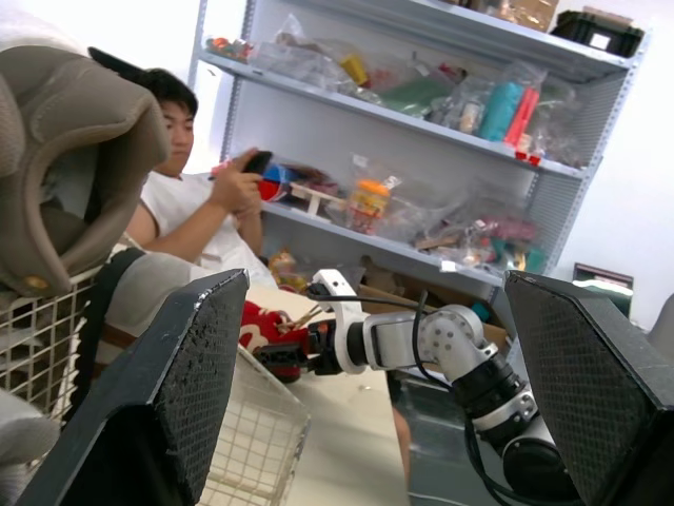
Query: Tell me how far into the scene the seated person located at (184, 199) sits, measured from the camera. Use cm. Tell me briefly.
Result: Maybe 101.1 cm.
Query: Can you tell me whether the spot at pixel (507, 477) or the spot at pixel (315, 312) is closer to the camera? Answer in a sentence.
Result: The nearer one is the spot at pixel (507, 477).
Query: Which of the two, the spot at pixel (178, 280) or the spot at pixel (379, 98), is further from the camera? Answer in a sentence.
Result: The spot at pixel (379, 98) is the more distant one.
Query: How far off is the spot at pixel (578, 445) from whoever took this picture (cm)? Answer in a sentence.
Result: I'd say 7.3 cm.
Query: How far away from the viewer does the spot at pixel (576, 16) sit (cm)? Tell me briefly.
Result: 136.1 cm from the camera.
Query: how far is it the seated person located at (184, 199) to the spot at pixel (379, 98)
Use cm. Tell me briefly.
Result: Estimated: 84.3 cm.
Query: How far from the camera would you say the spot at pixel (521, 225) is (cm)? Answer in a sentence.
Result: I'd estimate 164.6 cm.
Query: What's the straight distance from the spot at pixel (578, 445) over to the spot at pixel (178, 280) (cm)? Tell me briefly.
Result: About 19.9 cm apart.
